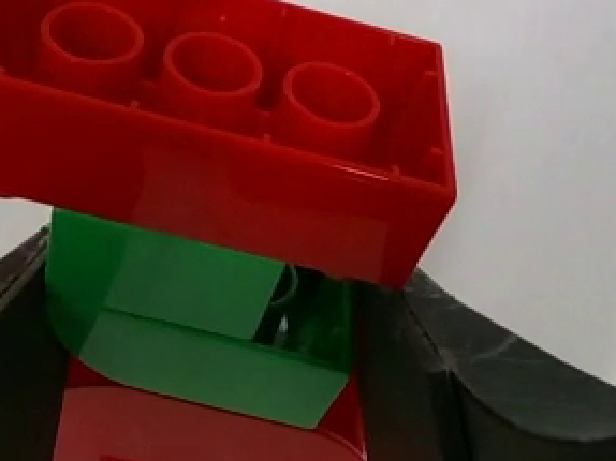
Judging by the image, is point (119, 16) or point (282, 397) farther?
point (282, 397)

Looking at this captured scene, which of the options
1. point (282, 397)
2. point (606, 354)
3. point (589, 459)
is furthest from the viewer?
point (606, 354)

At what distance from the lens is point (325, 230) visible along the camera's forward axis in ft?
0.347

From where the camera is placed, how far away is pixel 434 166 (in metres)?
0.105

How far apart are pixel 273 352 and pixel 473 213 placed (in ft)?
0.496

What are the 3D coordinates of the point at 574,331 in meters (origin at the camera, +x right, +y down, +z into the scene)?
(0.083, 0.031, 0.273)

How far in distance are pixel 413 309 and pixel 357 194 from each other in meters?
0.016

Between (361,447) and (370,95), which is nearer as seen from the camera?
(370,95)

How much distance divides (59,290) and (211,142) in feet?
0.136

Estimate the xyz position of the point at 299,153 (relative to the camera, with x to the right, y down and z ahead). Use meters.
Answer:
(-0.001, -0.009, 0.098)

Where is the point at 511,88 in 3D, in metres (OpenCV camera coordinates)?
(0.059, -0.042, 0.248)

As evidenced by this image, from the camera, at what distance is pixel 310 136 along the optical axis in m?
0.102

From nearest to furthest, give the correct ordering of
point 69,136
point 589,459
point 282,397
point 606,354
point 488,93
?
point 589,459 → point 69,136 → point 282,397 → point 488,93 → point 606,354

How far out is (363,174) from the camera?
99mm

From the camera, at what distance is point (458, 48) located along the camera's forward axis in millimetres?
246

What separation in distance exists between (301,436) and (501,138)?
141 millimetres

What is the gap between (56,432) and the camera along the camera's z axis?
136 mm

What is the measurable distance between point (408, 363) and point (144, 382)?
5.5 cm

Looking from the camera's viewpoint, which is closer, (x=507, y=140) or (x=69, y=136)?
(x=69, y=136)

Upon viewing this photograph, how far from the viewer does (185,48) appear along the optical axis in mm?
105

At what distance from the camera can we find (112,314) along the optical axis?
12.2 cm

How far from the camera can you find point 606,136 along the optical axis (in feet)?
0.818

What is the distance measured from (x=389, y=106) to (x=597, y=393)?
53mm
